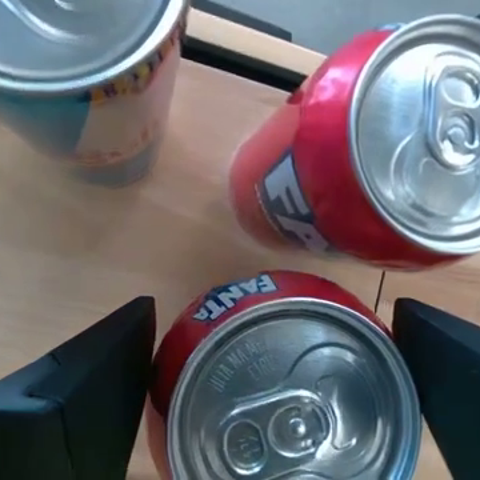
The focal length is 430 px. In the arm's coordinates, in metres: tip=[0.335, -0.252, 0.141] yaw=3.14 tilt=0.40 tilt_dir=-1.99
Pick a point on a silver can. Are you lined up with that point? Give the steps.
Silver can: at (66, 62)
Going straight down, the gripper lands at: (286, 315)
Error right in the picture ~ -0.046 m
Error up in the picture ~ 0.049 m
Picture right, in the arm's axes = (cos(yaw), sin(yaw)) = (cos(3.14), sin(3.14)) = (-1.000, 0.002)
Picture up, in the arm's axes = (-sin(yaw), cos(yaw)) = (-0.002, -1.000)
Move = error right * picture right + error up * picture up = -0.046 * (-1.000, 0.002) + 0.049 * (-0.002, -1.000) = (0.046, -0.049) m
New position = tip + move = (0.335, -0.252) + (0.046, -0.049) = (0.381, -0.301) m
Distance to move = sqrt(0.046**2 + (-0.049)**2) = 0.067 m
Lined up (within 0.02 m)? 0.067 >= 0.02, so no
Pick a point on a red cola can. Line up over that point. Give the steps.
Red cola can: at (284, 394)
Going straight down, the gripper lands at: (286, 315)
Error right in the picture ~ -0.005 m
Error up in the picture ~ -0.013 m
Picture right, in the arm's axes = (cos(yaw), sin(yaw)) = (cos(3.14), sin(3.14)) = (-1.000, 0.002)
Picture up, in the arm's axes = (-sin(yaw), cos(yaw)) = (-0.002, -1.000)
Move = error right * picture right + error up * picture up = -0.005 * (-1.000, 0.002) + (-0.013) * (-0.002, -1.000) = (0.005, 0.013) m
New position = tip + move = (0.335, -0.252) + (0.005, 0.013) = (0.340, -0.239) m
Distance to move = sqrt(0.005**2 + 0.013**2) = 0.014 m
Already lined up (within 0.02 m)? 0.014 < 0.02, so yes
